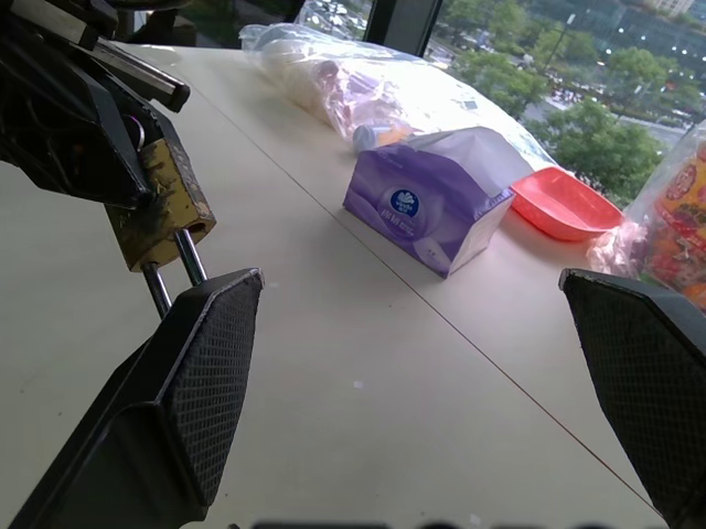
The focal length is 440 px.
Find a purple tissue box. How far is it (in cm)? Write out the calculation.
Location: (429, 203)
Edges: (394, 242), (471, 127)
Apparent size = √((471 − 394)² + (242 − 127)²) = 138 px
Physical size ≈ 10.6 cm
Distance from the camera = focal length × physical size / apparent size = 440 × 10.6 / 138 = 33.8 cm
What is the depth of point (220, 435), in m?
0.071
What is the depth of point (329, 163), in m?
0.470
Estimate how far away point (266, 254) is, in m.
0.332
